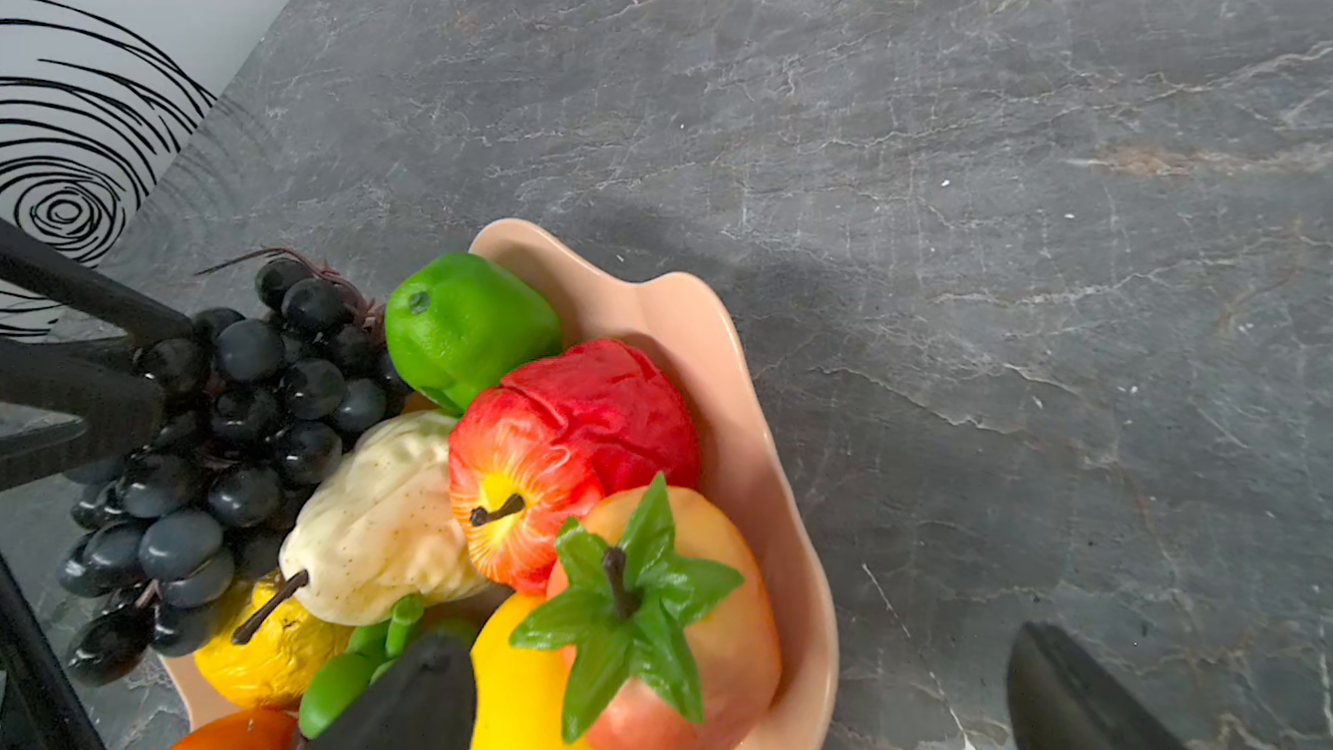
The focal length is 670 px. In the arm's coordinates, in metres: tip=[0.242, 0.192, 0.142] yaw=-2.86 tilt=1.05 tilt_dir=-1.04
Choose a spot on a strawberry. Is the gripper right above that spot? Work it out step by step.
Strawberry: pixel (672, 638)
Going straight down, the gripper lands at: (907, 678)
Offset right in the picture ≈ -0.031 m
Offset up in the picture ≈ 0.006 m
Picture right, in the arm's axes = (cos(yaw), sin(yaw)) = (cos(-2.86), sin(-2.86)) = (-0.961, -0.278)
Picture up, in the arm's axes = (-sin(yaw), cos(yaw)) = (0.278, -0.961)
Move = offset right × picture right + offset up × picture up = -0.031 × (-0.961, -0.278) + 0.006 × (0.278, -0.961) = (0.031, 0.003) m
New position = tip + move = (0.242, 0.192) + (0.031, 0.003) = (0.273, 0.195) m
Length of the move = √(0.031² + 0.003²) = 0.031 m
Lined up (within 0.02 m)? 0.031 ≥ 0.02, so no
